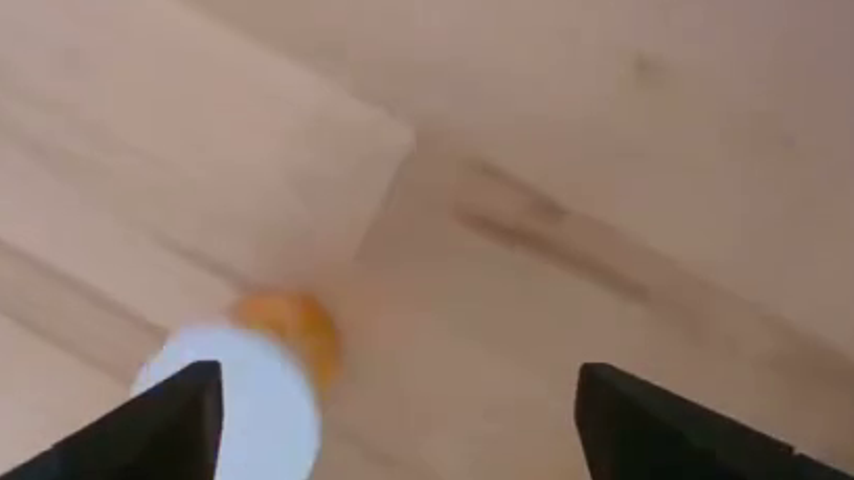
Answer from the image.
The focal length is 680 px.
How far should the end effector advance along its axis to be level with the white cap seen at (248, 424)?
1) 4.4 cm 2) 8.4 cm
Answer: 1)
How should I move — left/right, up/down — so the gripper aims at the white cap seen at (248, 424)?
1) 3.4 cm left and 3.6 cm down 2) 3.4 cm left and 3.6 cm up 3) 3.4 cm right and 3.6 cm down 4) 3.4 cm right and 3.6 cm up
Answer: 1)
